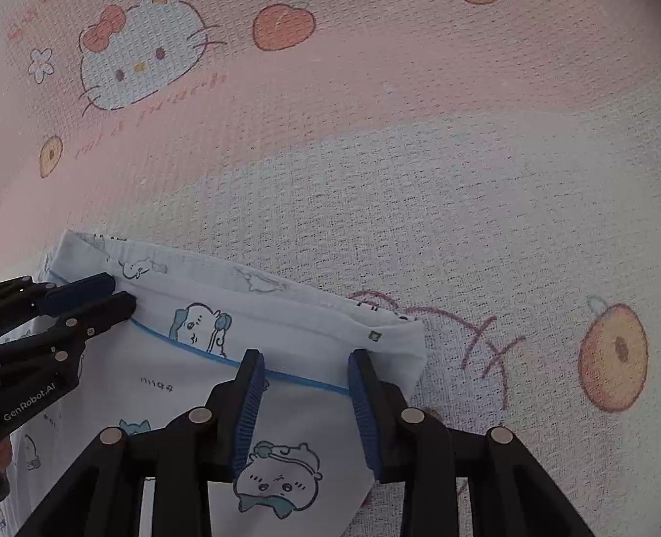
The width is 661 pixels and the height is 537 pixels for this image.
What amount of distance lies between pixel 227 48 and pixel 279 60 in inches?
3.57

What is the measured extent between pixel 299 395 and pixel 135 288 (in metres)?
0.12

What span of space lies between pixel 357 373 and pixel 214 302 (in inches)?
3.17

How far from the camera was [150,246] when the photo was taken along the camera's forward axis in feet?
0.55

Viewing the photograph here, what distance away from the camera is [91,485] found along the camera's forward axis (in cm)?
4.4

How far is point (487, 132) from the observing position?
0.16 metres

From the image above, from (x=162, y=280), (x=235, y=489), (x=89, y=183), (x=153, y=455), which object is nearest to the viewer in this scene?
(x=153, y=455)

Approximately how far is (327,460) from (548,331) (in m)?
0.12

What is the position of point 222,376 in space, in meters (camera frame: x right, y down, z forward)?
(-0.049, 0.050, 0.128)

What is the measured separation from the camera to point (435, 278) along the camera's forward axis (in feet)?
0.44

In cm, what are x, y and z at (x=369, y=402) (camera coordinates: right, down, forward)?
(1.2, 3.9, 8.4)

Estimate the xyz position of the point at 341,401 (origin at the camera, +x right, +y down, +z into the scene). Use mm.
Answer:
(5, 55, 119)

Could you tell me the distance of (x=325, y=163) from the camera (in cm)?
16.9

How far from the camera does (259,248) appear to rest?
154 mm

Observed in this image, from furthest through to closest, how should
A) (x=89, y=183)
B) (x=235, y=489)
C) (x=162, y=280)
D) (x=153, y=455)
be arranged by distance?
1. (x=89, y=183)
2. (x=162, y=280)
3. (x=235, y=489)
4. (x=153, y=455)

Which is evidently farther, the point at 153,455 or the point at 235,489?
the point at 235,489

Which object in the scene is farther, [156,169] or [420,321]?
[156,169]

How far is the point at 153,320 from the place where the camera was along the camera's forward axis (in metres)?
0.15

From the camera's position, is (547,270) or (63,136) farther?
(63,136)

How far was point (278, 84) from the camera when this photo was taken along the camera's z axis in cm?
21.4

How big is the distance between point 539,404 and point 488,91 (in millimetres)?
206

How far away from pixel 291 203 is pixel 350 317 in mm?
70

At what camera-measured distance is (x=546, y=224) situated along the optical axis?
0.433ft
